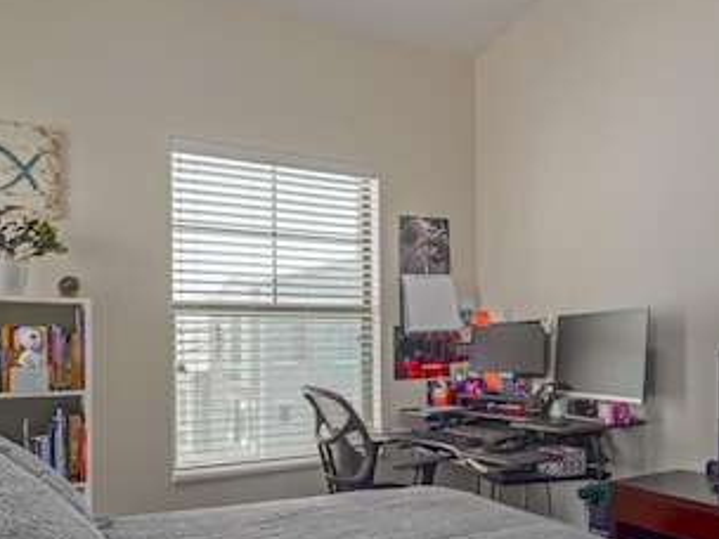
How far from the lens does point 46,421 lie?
3097 millimetres

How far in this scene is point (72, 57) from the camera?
11.0 ft

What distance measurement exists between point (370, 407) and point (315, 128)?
1.57 metres

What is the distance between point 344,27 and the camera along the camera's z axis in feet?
13.2

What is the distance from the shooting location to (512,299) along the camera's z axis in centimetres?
401

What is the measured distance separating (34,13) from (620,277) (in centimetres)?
290

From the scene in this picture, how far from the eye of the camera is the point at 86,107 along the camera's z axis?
3.36 metres

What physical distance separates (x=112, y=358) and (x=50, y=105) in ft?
3.77

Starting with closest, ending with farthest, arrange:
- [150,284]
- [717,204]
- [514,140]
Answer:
[717,204], [150,284], [514,140]

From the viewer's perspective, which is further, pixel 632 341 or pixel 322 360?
pixel 322 360

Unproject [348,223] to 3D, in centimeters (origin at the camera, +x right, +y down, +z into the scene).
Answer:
(-5, -25, 401)

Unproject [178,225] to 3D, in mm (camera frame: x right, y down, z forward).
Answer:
(-873, -200, 3540)

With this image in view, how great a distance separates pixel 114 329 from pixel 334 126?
1596 millimetres

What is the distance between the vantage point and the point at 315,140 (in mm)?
3900

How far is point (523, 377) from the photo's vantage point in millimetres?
3697

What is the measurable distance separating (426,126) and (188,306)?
1.78m

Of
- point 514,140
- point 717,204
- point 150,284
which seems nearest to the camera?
point 717,204

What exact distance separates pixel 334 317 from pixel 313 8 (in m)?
1.64

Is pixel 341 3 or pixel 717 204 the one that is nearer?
pixel 717 204

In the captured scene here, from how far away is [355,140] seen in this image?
402 centimetres

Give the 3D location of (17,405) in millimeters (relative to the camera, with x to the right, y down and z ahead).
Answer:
(-1445, 591, 3055)

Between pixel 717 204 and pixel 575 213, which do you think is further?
pixel 575 213

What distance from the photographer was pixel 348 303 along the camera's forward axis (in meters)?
3.96
